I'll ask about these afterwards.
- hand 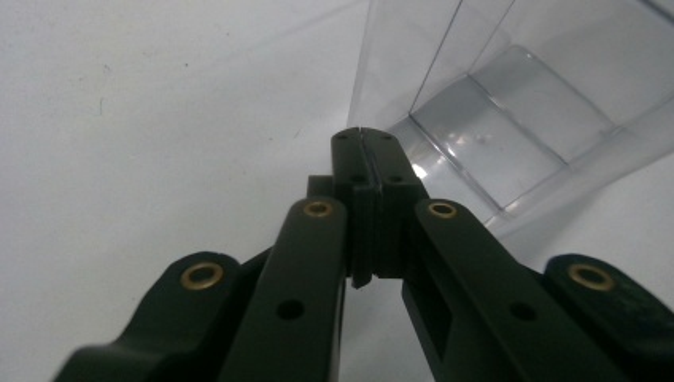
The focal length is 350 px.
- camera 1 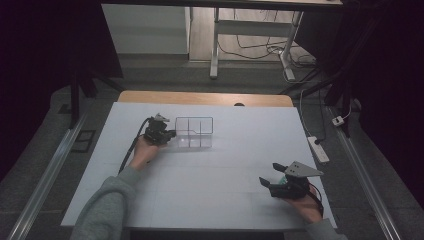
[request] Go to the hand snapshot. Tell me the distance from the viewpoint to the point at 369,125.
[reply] 5.8 inches.
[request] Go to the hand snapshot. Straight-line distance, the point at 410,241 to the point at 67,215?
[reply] 4.7 inches.
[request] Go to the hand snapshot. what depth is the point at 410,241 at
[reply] 3.3 inches.
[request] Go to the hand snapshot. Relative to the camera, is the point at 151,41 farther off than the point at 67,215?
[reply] Yes.
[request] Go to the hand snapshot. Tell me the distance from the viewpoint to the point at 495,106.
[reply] 6.2 inches.
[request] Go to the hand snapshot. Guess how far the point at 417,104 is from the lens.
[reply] 6.1 inches.
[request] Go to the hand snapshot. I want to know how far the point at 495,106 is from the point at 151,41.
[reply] 6.3 inches.
